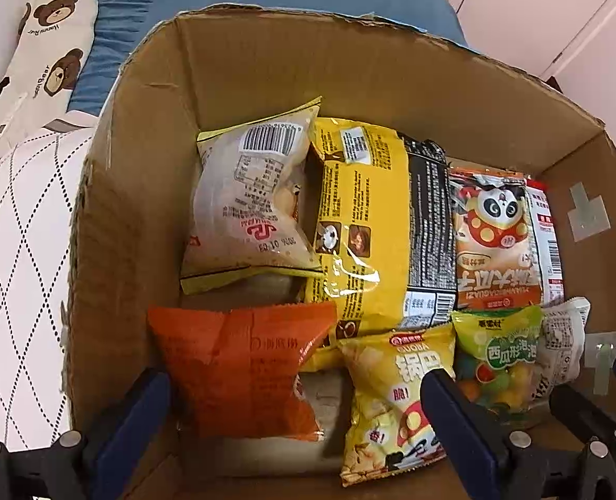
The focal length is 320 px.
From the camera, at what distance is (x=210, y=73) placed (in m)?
0.154

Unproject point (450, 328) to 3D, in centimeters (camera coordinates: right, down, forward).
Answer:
(8.6, 4.5, 17.7)

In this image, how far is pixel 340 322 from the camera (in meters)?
0.163

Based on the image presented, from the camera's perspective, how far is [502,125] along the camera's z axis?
191 millimetres

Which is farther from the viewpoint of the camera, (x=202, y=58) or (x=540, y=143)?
(x=540, y=143)

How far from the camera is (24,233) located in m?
0.179

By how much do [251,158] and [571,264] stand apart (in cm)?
27.0

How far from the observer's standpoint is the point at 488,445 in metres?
0.061

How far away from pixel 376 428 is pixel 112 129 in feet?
0.587

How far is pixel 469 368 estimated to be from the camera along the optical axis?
17.2 centimetres

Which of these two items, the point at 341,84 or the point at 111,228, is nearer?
the point at 111,228

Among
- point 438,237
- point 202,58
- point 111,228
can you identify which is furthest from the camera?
point 438,237

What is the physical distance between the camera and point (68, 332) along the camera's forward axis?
0.075 m

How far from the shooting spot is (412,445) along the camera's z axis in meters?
0.135

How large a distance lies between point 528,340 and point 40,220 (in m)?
0.350

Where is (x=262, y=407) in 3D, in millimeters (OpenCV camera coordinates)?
(-19, 68, 127)

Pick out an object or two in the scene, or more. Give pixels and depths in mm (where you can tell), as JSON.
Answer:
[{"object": "pale pastry packet", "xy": [249, 201], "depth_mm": 152}, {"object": "bear-print pillow", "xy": [34, 59]}, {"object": "yellow-and-black packet", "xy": [375, 227], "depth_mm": 168}, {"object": "quilted bed cover", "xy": [8, 258]}, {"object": "cardboard box", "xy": [396, 75], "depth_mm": 161}, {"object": "yellow crisp bag", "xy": [396, 395], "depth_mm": 143}]

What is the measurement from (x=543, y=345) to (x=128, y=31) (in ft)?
3.586
